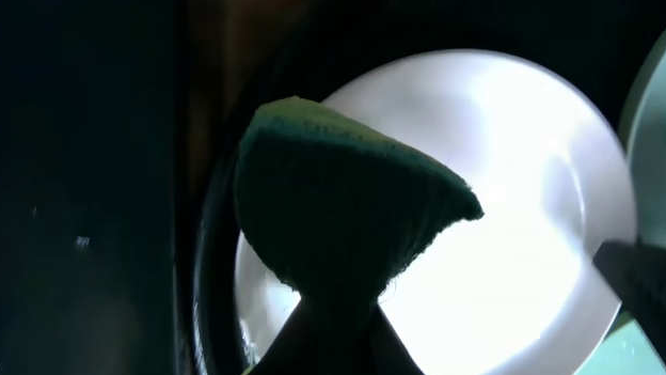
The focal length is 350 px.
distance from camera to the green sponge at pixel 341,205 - 2.9 inches
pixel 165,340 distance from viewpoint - 6.4 inches
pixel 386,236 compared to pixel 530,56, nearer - pixel 386,236
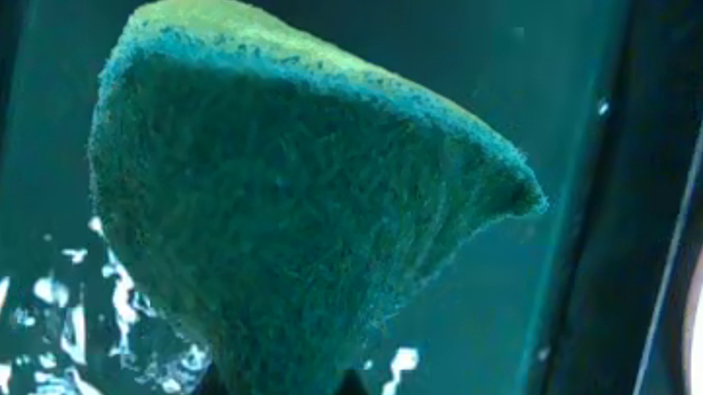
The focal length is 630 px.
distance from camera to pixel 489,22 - 7.6 inches
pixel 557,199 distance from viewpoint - 8.1 inches
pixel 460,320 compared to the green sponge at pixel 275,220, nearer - the green sponge at pixel 275,220
